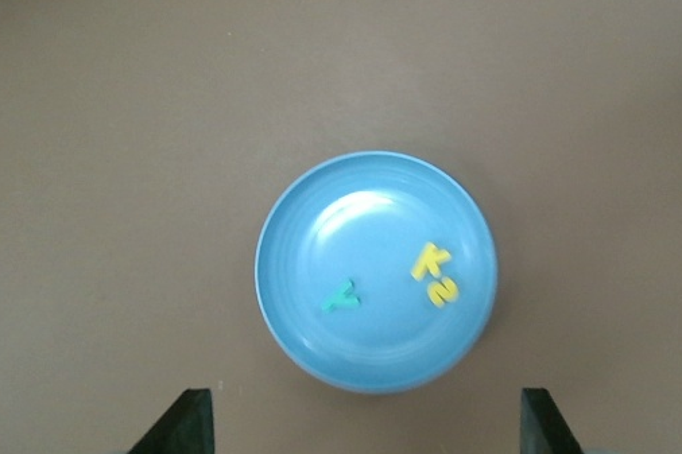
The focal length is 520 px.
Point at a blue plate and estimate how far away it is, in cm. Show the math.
Location: (375, 264)
Opposite edges: (255, 272), (496, 272)
Size in pixels = 496 - 255 = 241 px
Real size: about 19.9 cm
Depth = focal length * real size / size in pixels = 520 * 19.9 / 241 = 42.9 cm
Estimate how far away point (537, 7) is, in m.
0.46
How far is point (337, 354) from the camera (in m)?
0.44
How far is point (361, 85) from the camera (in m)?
0.45
